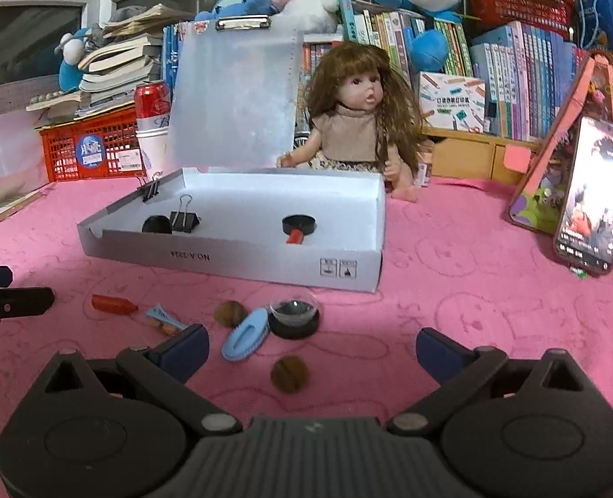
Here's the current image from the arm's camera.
The distance between the lens and the point at column 512, row 325 is 7.9 inches.
The difference in camera distance, the point at column 157, row 15 minus the point at column 280, row 230, is 4.4 inches.
The distance from the camera to the point at column 382, row 191 is 14.3 inches.
Relative to the camera, the point at column 474, row 142 is deeper than the point at column 259, row 236 by 6.3 inches.
